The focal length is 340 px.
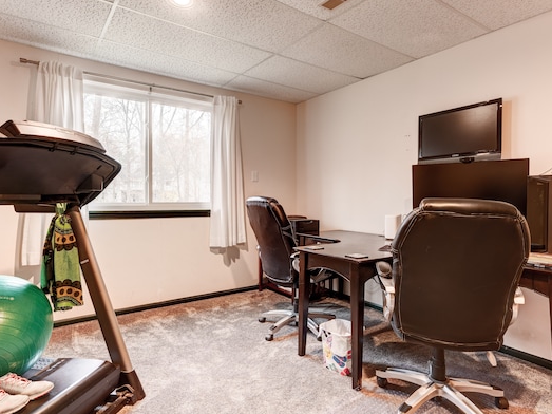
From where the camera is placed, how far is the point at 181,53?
2.91 metres

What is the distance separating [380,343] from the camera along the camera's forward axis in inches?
102

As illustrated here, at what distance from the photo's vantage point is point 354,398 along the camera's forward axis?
1.90m

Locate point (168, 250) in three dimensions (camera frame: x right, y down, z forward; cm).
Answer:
(-108, 44, 352)

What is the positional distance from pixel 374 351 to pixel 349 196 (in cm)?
164

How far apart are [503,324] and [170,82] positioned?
3.39 meters

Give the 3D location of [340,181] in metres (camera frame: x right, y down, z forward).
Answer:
(0.71, -0.29, 3.77)

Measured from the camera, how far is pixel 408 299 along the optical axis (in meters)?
1.62

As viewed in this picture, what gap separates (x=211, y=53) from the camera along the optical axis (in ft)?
9.53

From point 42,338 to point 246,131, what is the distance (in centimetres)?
290

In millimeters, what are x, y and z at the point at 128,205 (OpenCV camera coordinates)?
(-1408, -18, 3325)

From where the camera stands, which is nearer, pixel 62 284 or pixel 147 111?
pixel 62 284

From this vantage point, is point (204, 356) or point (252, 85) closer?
point (204, 356)

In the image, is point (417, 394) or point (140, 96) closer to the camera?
point (417, 394)

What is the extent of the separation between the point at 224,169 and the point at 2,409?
2719 mm

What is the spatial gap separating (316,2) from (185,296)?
293 centimetres

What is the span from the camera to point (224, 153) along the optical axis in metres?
3.73

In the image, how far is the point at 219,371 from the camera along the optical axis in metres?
2.23

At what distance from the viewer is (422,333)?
5.36 feet

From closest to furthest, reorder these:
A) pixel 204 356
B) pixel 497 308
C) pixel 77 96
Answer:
pixel 497 308, pixel 204 356, pixel 77 96

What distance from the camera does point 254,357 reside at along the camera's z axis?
7.90ft

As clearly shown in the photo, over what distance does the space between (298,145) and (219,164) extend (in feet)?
3.90

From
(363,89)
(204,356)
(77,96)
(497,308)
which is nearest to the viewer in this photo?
(497,308)
